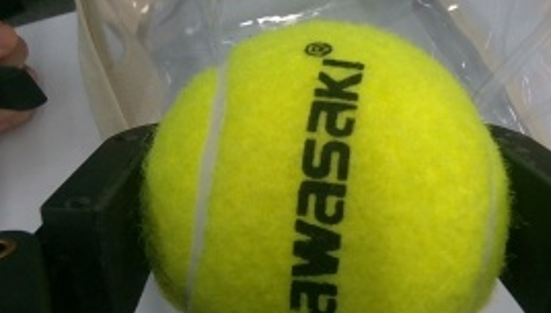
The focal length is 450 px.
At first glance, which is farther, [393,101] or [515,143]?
[515,143]

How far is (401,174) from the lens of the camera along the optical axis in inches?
2.56

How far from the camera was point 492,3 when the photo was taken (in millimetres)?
355

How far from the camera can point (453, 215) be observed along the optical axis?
6.6cm

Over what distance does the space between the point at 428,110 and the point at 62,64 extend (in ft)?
1.140

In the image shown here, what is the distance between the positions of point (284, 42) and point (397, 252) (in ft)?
0.131

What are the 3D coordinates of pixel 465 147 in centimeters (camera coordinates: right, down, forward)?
(3.0, -0.1, 7.0)

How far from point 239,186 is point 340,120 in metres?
0.018

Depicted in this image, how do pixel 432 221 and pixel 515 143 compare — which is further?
pixel 515 143

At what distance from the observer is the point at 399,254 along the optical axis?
0.210 ft

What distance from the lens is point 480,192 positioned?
6.9cm

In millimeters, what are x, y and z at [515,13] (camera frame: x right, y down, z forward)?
(190, -113, 351)

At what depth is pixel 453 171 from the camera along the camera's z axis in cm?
6.7

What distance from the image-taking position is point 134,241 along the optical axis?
84 millimetres

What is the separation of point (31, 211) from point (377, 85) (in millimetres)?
296

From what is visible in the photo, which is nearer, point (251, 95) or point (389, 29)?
point (251, 95)

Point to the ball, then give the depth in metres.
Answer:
(323,202), 0.065 metres

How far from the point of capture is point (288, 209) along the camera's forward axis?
65 mm
